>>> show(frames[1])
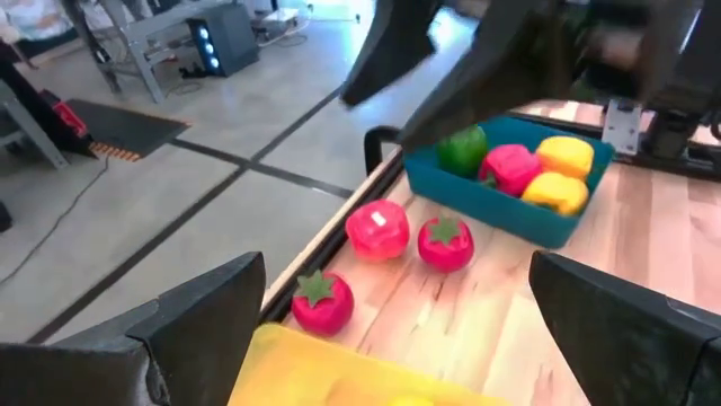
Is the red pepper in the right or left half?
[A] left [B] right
B
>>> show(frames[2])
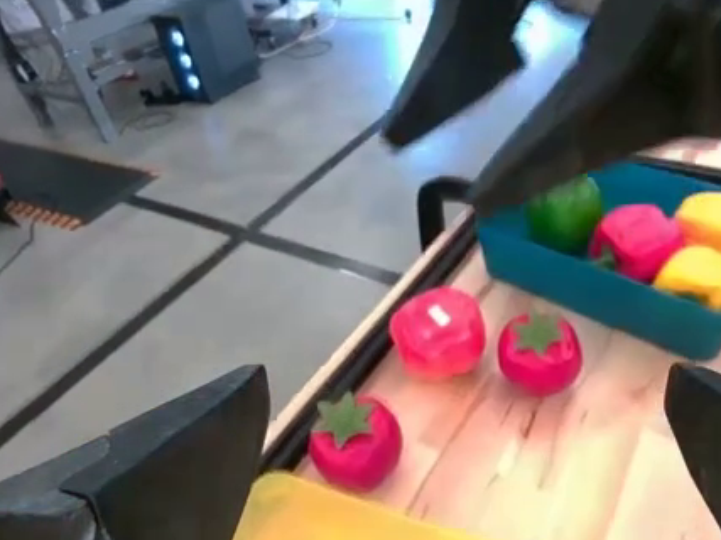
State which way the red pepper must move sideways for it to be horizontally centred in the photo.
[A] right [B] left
B
